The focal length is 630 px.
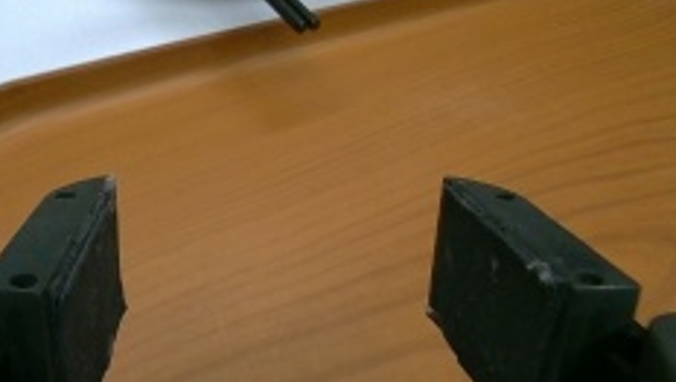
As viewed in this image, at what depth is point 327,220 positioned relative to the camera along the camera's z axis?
19.3cm

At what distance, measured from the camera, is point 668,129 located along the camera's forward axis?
0.265 metres

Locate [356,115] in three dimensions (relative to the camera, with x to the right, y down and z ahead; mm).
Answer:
(6, -27, 230)

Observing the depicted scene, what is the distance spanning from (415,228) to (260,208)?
0.047 meters

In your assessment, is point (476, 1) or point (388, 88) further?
point (476, 1)

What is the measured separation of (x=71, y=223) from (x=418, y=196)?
0.454 feet

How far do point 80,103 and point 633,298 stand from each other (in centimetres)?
17.7

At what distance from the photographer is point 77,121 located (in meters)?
0.198

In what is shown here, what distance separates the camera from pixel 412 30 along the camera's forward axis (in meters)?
0.277

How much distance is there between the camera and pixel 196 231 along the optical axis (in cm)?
17.8

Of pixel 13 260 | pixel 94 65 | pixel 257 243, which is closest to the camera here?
pixel 13 260

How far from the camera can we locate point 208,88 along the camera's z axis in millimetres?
224

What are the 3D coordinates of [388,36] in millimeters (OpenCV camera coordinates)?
(20, -63, 271)

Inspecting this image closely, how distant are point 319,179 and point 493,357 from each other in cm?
11.9

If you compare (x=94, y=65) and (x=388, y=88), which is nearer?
(x=94, y=65)

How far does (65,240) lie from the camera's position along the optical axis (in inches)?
3.15

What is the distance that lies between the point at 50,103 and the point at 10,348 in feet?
0.488

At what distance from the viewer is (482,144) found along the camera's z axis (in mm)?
234

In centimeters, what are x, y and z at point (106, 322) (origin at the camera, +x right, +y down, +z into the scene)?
(-3.5, 2.0, 9.0)

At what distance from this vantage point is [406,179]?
21.3cm

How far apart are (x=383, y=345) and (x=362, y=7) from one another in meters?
0.151

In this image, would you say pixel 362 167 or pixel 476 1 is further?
pixel 476 1

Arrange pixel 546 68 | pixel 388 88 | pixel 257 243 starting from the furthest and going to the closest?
pixel 546 68, pixel 388 88, pixel 257 243
